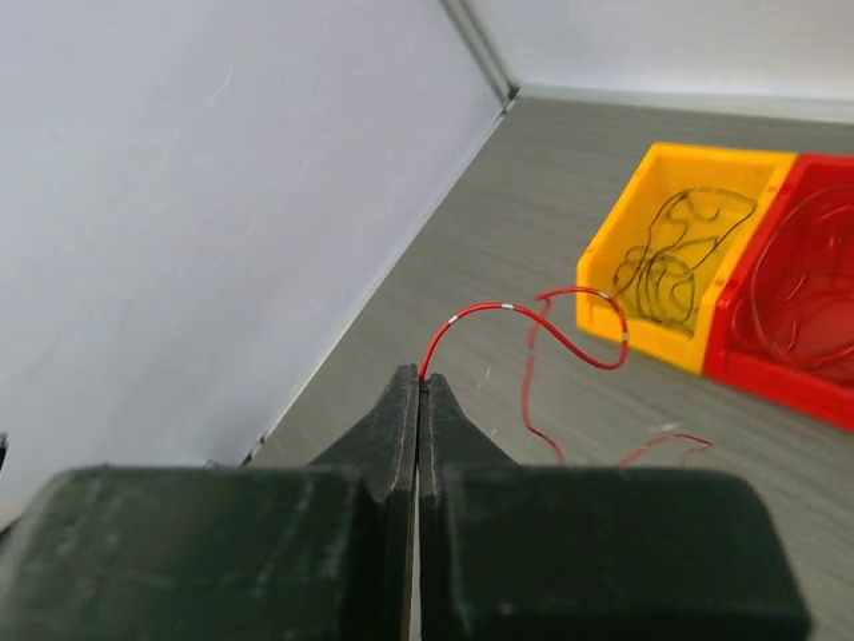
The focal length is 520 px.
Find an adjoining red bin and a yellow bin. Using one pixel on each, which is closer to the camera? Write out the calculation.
Adjoining red bin: at (781, 339), depth ≈ 40.8 cm
Yellow bin: at (669, 246), depth ≈ 49.4 cm
Compare the depths: 40.8 < 49.4
Answer: adjoining red bin
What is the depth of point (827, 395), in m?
0.342
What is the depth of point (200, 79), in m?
0.564
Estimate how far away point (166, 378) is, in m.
0.663
